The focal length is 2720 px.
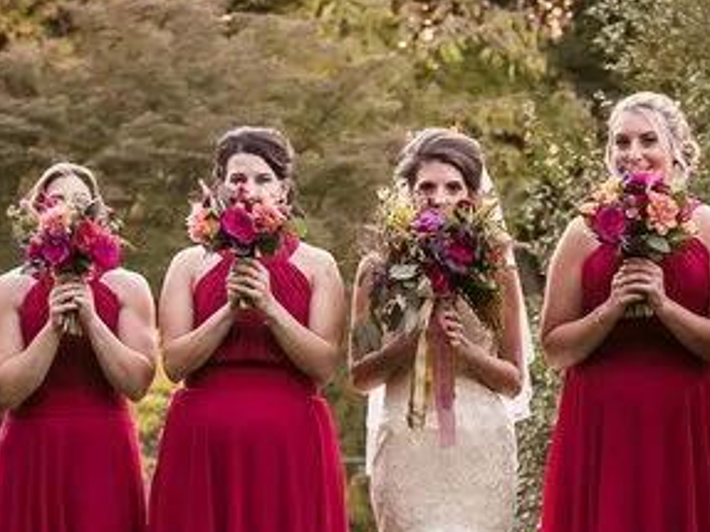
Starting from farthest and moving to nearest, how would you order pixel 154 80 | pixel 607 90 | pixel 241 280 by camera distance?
1. pixel 607 90
2. pixel 154 80
3. pixel 241 280

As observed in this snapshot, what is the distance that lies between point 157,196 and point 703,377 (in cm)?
2011

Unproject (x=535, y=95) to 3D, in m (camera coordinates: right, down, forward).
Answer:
(2.36, -2.23, 35.65)

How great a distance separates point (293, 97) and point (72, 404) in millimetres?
20773

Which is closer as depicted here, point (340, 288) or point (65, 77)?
point (340, 288)

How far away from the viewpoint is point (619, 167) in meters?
10.3

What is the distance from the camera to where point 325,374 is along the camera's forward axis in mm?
10522

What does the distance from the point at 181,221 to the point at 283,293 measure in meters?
19.9

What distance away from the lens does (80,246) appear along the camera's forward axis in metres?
10.3

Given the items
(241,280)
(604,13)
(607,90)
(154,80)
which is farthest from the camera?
(607,90)

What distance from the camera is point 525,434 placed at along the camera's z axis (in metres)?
20.4

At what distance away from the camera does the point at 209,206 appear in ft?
33.9

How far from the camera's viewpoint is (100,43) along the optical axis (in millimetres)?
31332

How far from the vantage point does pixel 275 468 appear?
34.3ft

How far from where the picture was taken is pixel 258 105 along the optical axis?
1206 inches

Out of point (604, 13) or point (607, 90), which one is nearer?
point (604, 13)

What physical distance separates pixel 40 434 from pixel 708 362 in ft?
8.51

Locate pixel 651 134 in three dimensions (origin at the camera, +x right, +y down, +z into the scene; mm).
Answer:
(1126, -498, 10319)

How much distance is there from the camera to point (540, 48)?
1445 inches

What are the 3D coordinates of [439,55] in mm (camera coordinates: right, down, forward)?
(1106, -2760, 35845)

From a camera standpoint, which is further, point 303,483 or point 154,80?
point 154,80

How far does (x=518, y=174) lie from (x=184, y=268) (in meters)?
23.6

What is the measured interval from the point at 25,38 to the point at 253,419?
80.9ft
